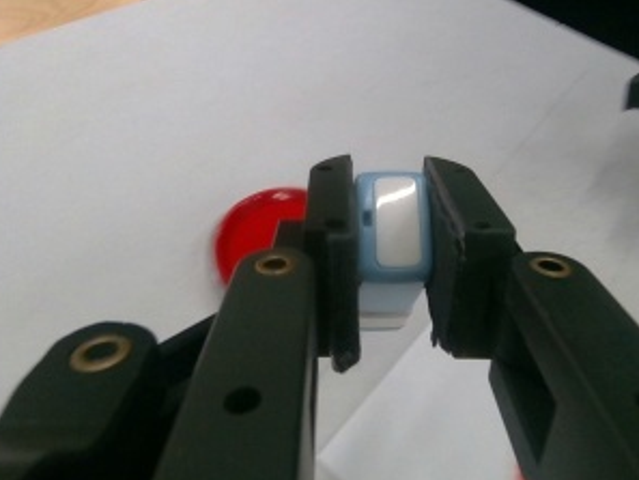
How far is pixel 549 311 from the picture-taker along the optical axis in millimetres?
65

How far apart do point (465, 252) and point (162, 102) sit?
0.264 meters

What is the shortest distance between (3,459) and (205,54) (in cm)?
33.0

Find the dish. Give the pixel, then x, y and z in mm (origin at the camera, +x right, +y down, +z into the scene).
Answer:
(259, 233), at (-29, -3, 231)

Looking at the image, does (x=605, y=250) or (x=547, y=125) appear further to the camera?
(x=547, y=125)

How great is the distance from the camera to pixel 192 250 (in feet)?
0.772

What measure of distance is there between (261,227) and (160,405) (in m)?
0.169

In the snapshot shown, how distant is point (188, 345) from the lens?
78 millimetres

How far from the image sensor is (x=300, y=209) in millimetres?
242

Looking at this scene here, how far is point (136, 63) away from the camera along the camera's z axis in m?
0.318

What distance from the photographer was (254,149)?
0.930ft

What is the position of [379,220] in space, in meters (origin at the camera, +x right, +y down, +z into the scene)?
(0.014, -0.004, 0.104)

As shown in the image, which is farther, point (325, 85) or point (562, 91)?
point (562, 91)

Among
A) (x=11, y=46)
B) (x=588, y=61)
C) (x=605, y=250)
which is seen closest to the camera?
(x=605, y=250)

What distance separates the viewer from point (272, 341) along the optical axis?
0.063 m

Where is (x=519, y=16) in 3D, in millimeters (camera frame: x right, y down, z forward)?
(193, -216, 435)

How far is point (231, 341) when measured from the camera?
0.208ft

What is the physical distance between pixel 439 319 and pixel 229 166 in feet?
0.661
